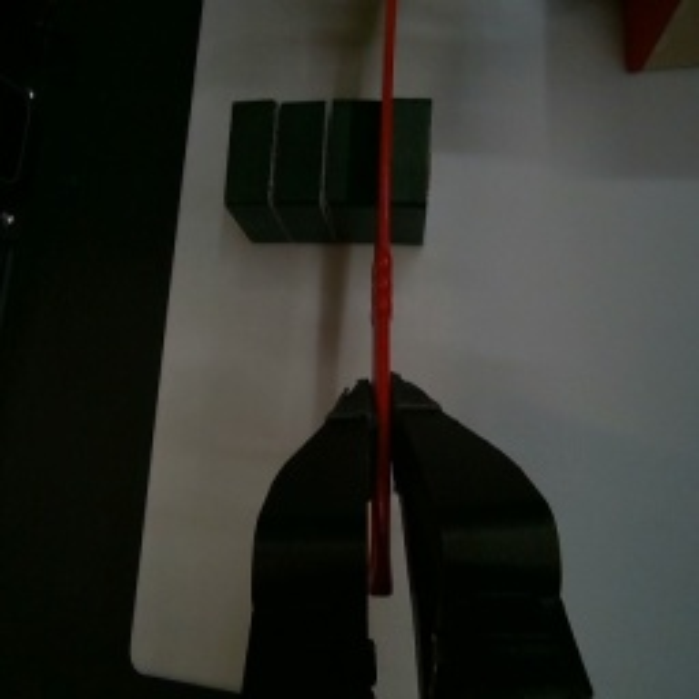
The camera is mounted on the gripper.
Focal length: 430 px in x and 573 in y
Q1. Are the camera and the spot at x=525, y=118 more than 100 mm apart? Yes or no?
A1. yes

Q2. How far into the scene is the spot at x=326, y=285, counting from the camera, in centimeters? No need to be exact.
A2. ~21 cm

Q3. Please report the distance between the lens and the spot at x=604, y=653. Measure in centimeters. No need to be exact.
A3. ~18 cm

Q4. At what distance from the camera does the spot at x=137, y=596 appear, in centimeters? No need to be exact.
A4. ~20 cm

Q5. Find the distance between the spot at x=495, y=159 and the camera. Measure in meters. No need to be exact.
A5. ~0.20 m

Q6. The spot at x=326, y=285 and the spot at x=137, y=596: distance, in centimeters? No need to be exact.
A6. ~14 cm

